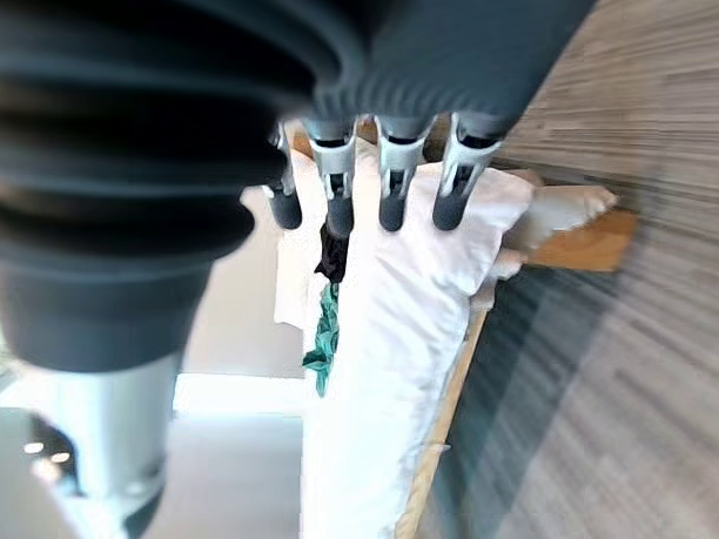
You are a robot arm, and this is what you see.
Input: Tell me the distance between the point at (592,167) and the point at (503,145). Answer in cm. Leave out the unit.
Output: 41.5
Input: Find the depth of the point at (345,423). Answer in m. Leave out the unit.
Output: 0.866
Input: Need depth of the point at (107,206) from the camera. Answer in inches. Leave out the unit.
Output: 2.4
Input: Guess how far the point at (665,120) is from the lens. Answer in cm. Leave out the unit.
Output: 77.9
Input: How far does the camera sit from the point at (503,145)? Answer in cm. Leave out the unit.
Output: 131.0
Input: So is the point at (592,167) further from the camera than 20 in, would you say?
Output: Yes.
